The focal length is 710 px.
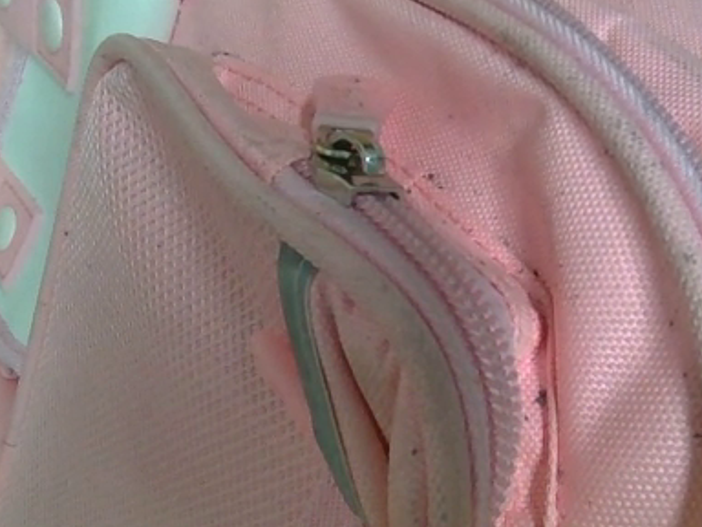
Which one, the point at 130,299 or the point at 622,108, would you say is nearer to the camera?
the point at 622,108

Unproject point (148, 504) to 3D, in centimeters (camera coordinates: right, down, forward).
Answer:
(-3.5, 4.2, 12.4)

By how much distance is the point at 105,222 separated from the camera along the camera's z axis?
0.410ft

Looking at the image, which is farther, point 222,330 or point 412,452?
point 222,330

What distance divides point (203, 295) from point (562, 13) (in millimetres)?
69

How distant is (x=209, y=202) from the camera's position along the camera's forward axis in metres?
0.11

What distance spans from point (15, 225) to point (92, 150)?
0.11m

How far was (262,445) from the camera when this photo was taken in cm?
10.6

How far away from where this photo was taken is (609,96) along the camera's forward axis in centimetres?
9.9

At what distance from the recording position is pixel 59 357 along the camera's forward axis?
139mm

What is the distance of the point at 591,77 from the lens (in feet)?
0.33

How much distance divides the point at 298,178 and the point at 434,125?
30mm

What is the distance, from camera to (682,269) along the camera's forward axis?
87 mm

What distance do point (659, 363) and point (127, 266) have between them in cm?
8.5

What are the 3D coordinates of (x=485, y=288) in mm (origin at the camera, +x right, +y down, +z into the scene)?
(16, 3, 83)

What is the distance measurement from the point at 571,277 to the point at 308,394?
0.04 meters

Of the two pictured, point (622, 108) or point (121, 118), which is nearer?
point (622, 108)

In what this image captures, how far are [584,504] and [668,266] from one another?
3.2 centimetres

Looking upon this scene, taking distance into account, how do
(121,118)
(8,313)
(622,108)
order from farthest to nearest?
1. (8,313)
2. (121,118)
3. (622,108)

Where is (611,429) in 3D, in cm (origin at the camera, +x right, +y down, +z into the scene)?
(3.3, 2.1, 8.7)

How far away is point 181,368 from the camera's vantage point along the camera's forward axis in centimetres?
11.6

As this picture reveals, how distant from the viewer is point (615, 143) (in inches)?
3.76

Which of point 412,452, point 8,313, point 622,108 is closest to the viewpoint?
point 412,452
